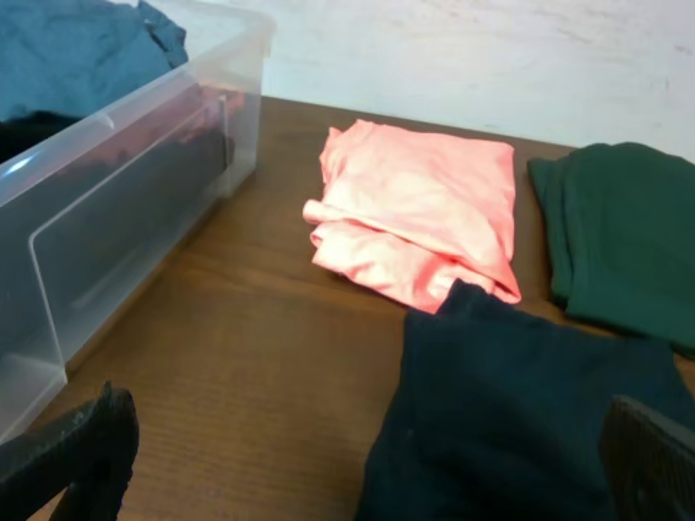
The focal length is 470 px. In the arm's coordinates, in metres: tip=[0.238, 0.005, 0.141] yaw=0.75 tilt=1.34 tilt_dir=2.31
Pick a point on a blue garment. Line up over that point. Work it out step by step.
Blue garment: at (51, 57)
Going straight down, the gripper lands: below the picture
Offset right in the picture: about -0.208 m
Offset up in the picture: about 0.264 m
Picture right, in the arm's axes = (cos(yaw), sin(yaw)) = (cos(0.75), sin(0.75)) = (0.732, 0.682)
Picture up, in the arm's axes = (-sin(yaw), cos(yaw)) = (-0.682, 0.732)
Move = offset right * picture right + offset up * picture up = -0.208 * (0.732, 0.682) + 0.264 * (-0.682, 0.732) = (-0.332, 0.051) m
Target = tip + move = (0.238, 0.005) + (-0.332, 0.051) = (-0.094, 0.056) m
Distance to move = sqrt((-0.332)^2 + 0.051^2) = 0.336 m
Lined up to begin with (within 0.02 m)? 0.336 >= 0.02, so no
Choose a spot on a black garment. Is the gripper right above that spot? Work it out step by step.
Black garment: at (482, 455)
Going straight down, the gripper lands: below the picture
Offset right in the picture: about 0.063 m
Offset up in the picture: about 0.066 m
Picture right, in the arm's axes = (cos(yaw), sin(yaw)) = (cos(0.75), sin(0.75)) = (0.732, 0.682)
Picture up, in the arm's axes = (-sin(yaw), cos(yaw)) = (-0.682, 0.732)
Move = offset right * picture right + offset up * picture up = 0.063 * (0.732, 0.682) + 0.066 * (-0.682, 0.732) = (0.001, 0.091) m
Target = tip + move = (0.238, 0.005) + (0.001, 0.091) = (0.239, 0.096) m
Distance to move = sqrt(0.001^2 + 0.091^2) = 0.091 m
Lined up (within 0.02 m)? 0.091 >= 0.02, so no
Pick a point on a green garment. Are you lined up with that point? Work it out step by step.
Green garment: at (653, 269)
Going straight down, the gripper lands: below the picture
Offset right in the picture: about 0.215 m
Offset up in the picture: about 0.211 m
Picture right, in the arm's axes = (cos(yaw), sin(yaw)) = (cos(0.75), sin(0.75)) = (0.732, 0.682)
Picture up, in the arm's axes = (-sin(yaw), cos(yaw)) = (-0.682, 0.732)
Move = offset right * picture right + offset up * picture up = 0.215 * (0.732, 0.682) + 0.211 * (-0.682, 0.732) = (0.013, 0.301) m
Target = tip + move = (0.238, 0.005) + (0.013, 0.301) = (0.251, 0.306) m
Distance to move = sqrt(0.013^2 + 0.301^2) = 0.301 m
Lined up (within 0.02 m)? 0.301 >= 0.02, so no
